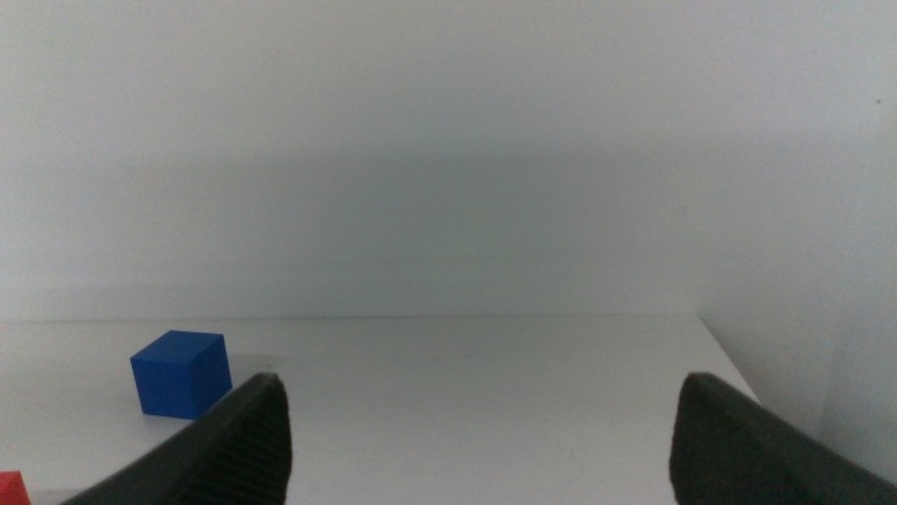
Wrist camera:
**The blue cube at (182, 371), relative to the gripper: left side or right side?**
From what I can see, left.

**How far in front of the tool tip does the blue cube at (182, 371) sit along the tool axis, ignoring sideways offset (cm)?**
Approximately 31.9 cm.

